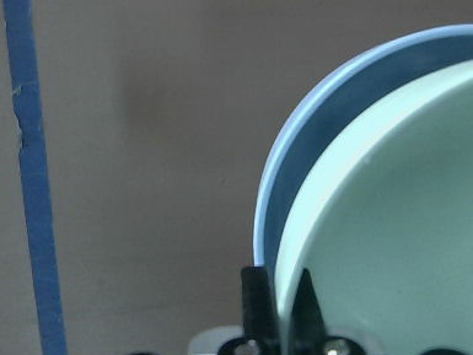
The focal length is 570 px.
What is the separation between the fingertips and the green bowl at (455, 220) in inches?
Roughly 3 inches.
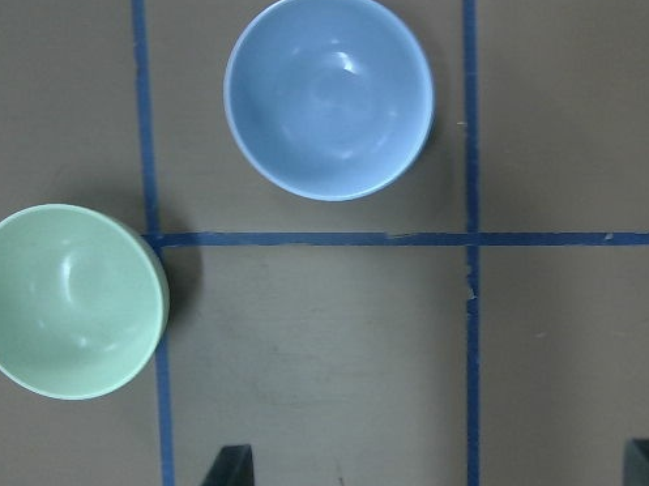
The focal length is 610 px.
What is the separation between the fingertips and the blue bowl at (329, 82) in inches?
Roughly 13 inches.
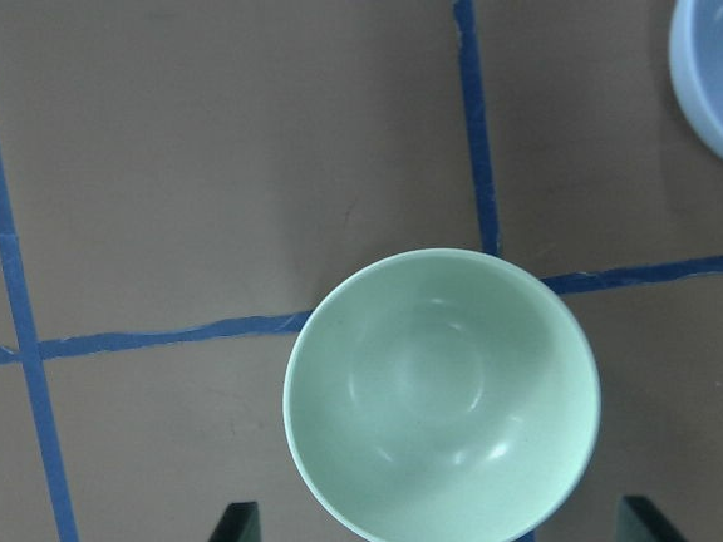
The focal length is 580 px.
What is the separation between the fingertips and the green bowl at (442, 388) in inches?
Roughly 5 inches.
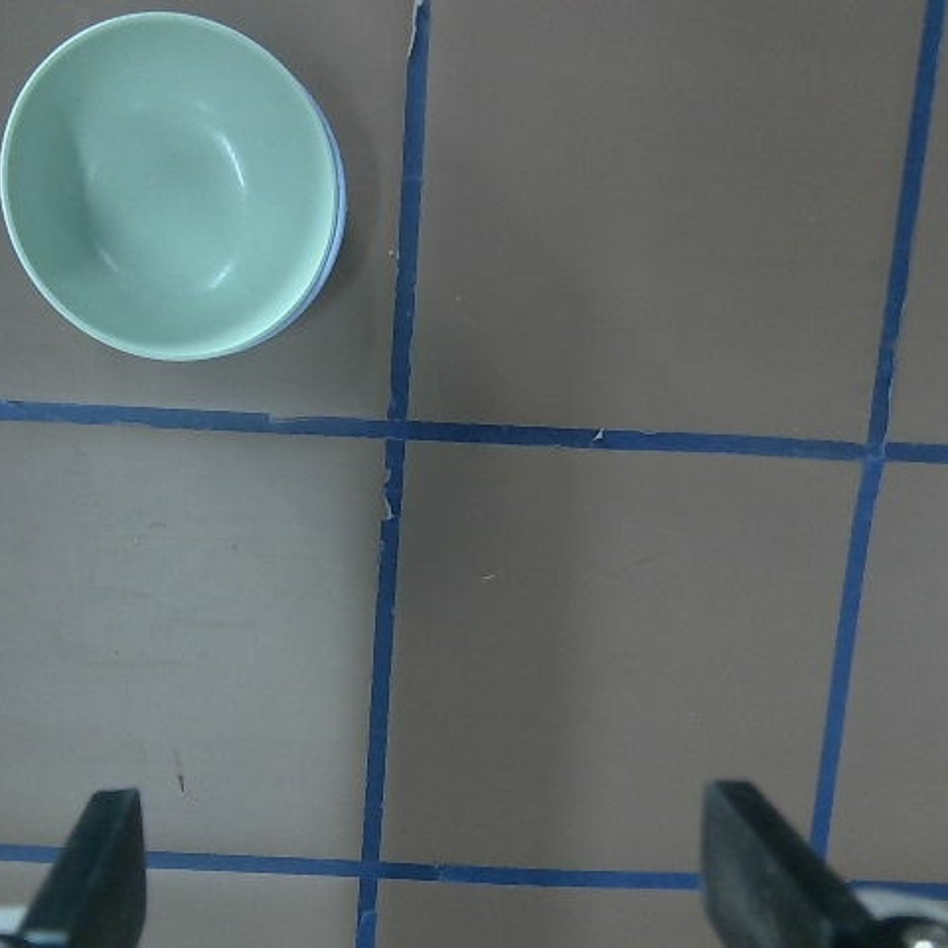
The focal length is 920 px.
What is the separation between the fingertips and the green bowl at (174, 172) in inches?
Roughly 14 inches.
